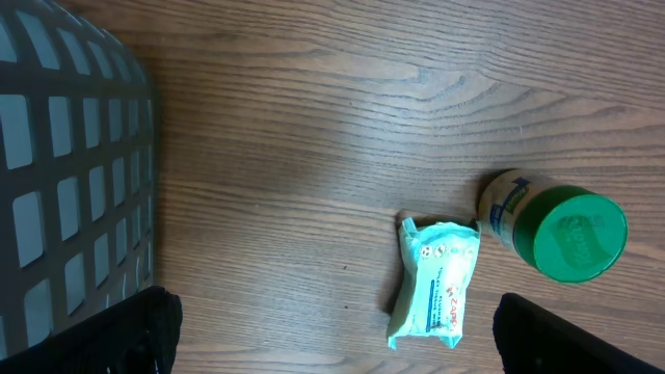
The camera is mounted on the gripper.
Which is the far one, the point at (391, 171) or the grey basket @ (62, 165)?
As for the point at (391, 171) and the grey basket @ (62, 165), the farther away is the point at (391, 171).
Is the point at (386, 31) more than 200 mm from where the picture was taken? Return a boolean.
True
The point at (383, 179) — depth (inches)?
The range from the camera to the point at (383, 179) is 11.6 in.
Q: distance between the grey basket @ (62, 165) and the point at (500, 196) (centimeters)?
Taking depth into account, the grey basket @ (62, 165) and the point at (500, 196) are 28.5 cm apart.
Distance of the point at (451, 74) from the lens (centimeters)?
In this image, the depth of the point at (451, 74) is roughly 27.6 cm.
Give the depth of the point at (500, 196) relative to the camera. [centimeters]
The point at (500, 196) is at a depth of 27.6 cm.
